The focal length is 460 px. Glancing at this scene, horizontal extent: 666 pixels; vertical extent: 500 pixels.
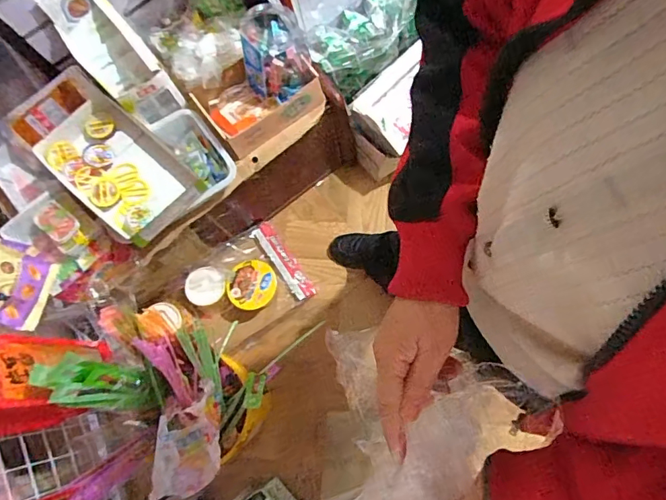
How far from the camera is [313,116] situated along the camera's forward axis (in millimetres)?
1102

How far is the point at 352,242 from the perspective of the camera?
4.258ft

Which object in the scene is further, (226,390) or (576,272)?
(226,390)

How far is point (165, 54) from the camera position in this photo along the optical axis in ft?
3.533

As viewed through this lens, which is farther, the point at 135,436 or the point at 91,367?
the point at 135,436

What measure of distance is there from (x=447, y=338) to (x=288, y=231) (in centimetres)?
103.9

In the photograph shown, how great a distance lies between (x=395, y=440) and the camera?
0.348m

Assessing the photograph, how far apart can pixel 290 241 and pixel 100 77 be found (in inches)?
22.63

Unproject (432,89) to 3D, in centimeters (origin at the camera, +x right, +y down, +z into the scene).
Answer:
(7.8, -12.5, 35.8)

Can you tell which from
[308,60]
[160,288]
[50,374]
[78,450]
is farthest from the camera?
[160,288]

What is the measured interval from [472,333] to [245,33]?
2.674ft

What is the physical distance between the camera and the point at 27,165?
113.4 cm

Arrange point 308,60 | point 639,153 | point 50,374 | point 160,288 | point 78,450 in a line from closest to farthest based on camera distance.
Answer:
point 639,153
point 50,374
point 308,60
point 78,450
point 160,288

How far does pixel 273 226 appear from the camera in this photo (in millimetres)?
1351

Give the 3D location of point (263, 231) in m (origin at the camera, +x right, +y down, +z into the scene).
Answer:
(-0.188, -0.050, 1.345)

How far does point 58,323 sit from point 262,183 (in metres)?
0.597

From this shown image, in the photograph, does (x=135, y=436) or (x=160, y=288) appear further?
(x=160, y=288)

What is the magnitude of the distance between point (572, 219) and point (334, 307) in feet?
3.634

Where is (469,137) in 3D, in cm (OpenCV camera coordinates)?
(10.0, -8.2, 33.0)

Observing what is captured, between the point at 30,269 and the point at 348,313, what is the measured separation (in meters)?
0.718

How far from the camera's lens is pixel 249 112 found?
1035 mm

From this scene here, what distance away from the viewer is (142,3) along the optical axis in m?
1.073

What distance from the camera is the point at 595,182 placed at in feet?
0.669
